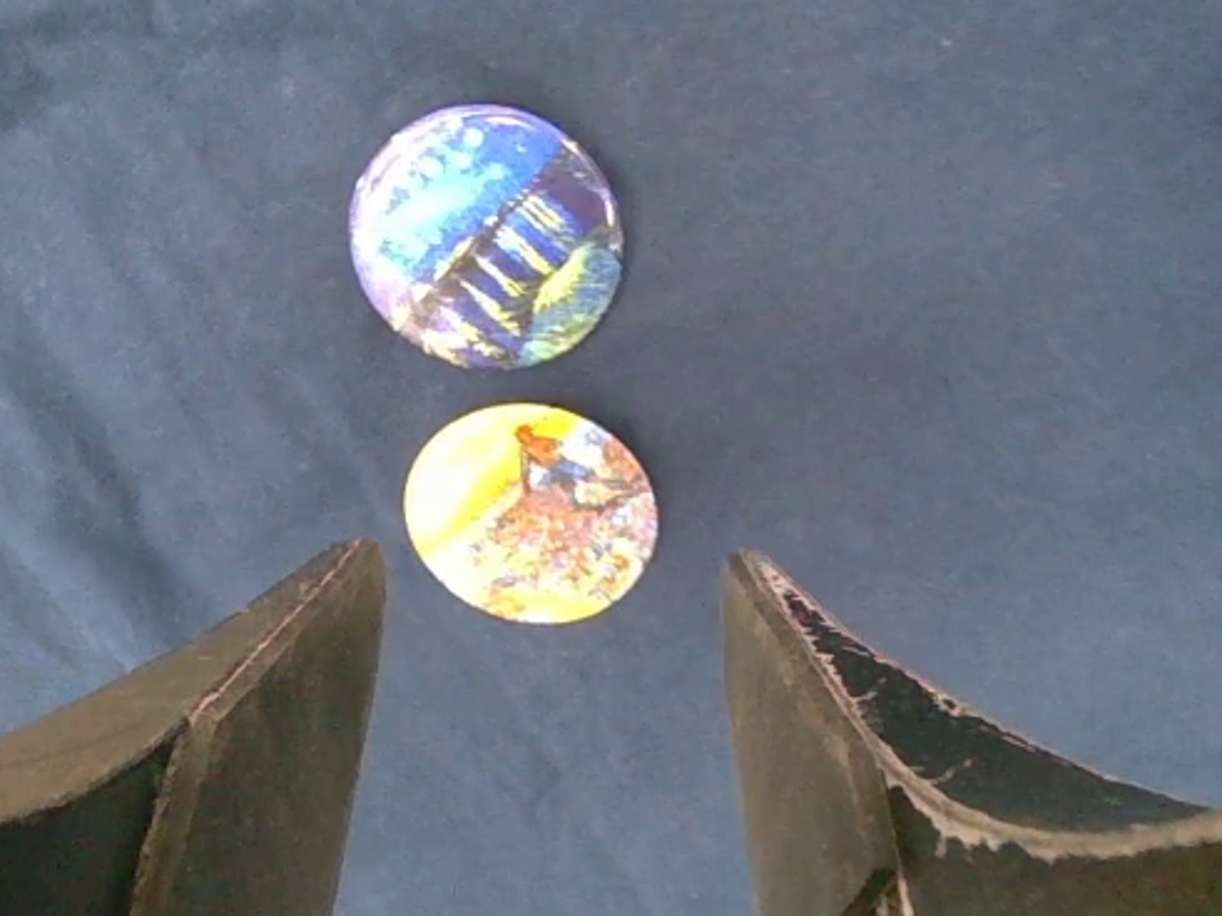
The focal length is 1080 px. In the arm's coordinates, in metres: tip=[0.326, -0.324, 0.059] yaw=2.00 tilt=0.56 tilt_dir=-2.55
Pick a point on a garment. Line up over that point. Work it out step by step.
Garment: at (1078, 285)
Where the gripper would land: (582, 471)
Error right in the picture ≈ 0.078 m
Error up in the picture ≈ 0.034 m
Picture right, in the arm's axes = (cos(yaw), sin(yaw)) = (cos(2.00), sin(2.00)) = (-0.416, 0.909)
Picture up, in the arm's axes = (-sin(yaw), cos(yaw)) = (-0.909, -0.416)
Move = error right × picture right + error up × picture up = 0.078 × (-0.416, 0.909) + 0.034 × (-0.909, -0.416) = (-0.063, 0.057) m
Goal = tip + move = (0.326, -0.324) + (-0.063, 0.057) = (0.263, -0.267) m
Distance to move = √((-0.063)² + 0.057²) = 0.085 m
Already lined up (within 0.02 m)? 0.085 ≥ 0.02, so no
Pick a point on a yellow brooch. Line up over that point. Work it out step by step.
Yellow brooch: at (531, 514)
Where the gripper would land: (582, 471)
Error right in the picture ≈ -0.008 m
Error up in the picture ≈ -0.008 m
Picture right, in the arm's axes = (cos(yaw), sin(yaw)) = (cos(2.00), sin(2.00)) = (-0.416, 0.909)
Picture up, in the arm's axes = (-sin(yaw), cos(yaw)) = (-0.909, -0.416)
Move = error right × picture right + error up × picture up = -0.008 × (-0.416, 0.909) + (-0.008) × (-0.909, -0.416) = (0.011, -0.004) m
Goal = tip + move = (0.326, -0.324) + (0.011, -0.004) = (0.337, -0.328) m
Distance to move = √(0.011² + (-0.004)²) = 0.012 m
Already lined up (within 0.02 m)? 0.012 < 0.02, so yes
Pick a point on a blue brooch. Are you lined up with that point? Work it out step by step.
Blue brooch: at (489, 235)
Where the gripper would land: (582, 471)
Error right in the picture ≈ -0.015 m
Error up in the picture ≈ 0.040 m
Picture right, in the arm's axes = (cos(yaw), sin(yaw)) = (cos(2.00), sin(2.00)) = (-0.416, 0.909)
Picture up, in the arm's axes = (-sin(yaw), cos(yaw)) = (-0.909, -0.416)
Move = error right × picture right + error up × picture up = -0.015 × (-0.416, 0.909) + 0.040 × (-0.909, -0.416) = (-0.030, -0.030) m
Goal = tip + move = (0.326, -0.324) + (-0.030, -0.030) = (0.296, -0.354) m
Distance to move = √((-0.030)² + (-0.030)²) = 0.042 m
Lined up (within 0.02 m)? 0.042 ≥ 0.02, so no
